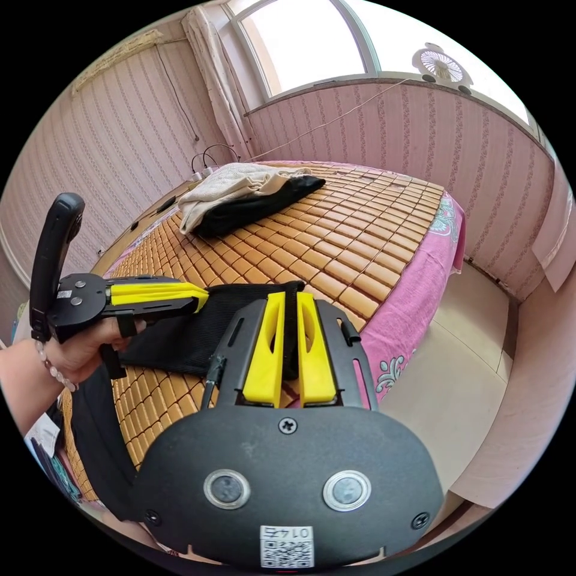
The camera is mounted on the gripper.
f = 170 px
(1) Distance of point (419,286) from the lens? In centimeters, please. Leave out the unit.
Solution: 16.1
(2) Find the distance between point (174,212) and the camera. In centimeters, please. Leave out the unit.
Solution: 58.6
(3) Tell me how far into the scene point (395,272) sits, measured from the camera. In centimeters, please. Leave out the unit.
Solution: 17.2
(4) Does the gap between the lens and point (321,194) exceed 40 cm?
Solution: no
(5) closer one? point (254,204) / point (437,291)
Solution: point (437,291)
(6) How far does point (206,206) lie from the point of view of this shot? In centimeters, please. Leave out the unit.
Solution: 29.0
